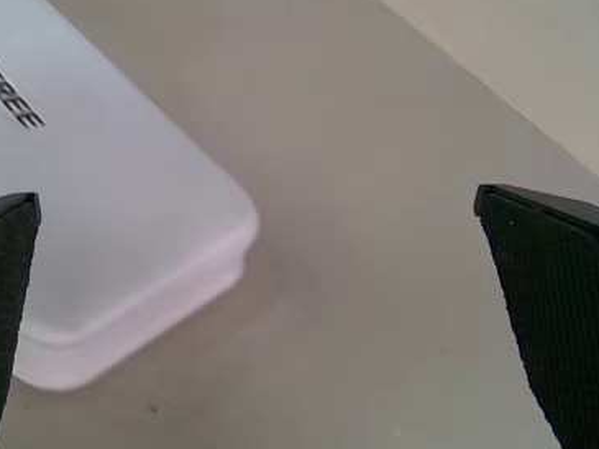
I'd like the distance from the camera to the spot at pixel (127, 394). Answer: 17.5 centimeters.
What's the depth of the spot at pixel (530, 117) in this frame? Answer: 34.3 centimeters.
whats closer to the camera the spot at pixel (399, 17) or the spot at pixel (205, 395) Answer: The spot at pixel (205, 395).
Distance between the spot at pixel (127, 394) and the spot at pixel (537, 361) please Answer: 11.9 centimeters.
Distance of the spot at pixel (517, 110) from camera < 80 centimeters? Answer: Yes.
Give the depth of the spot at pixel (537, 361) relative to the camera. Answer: 9.1 centimeters.
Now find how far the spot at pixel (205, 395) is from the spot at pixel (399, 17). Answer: 26.9 centimeters.
